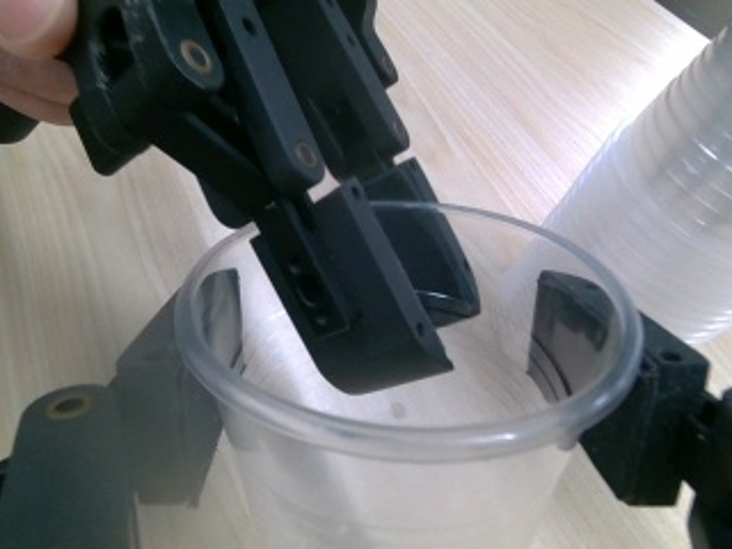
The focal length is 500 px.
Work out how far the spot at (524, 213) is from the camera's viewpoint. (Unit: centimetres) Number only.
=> 27.2
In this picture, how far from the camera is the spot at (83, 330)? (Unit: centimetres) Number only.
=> 18.3
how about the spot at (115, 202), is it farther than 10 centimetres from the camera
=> yes
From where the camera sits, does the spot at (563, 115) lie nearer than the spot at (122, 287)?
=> no
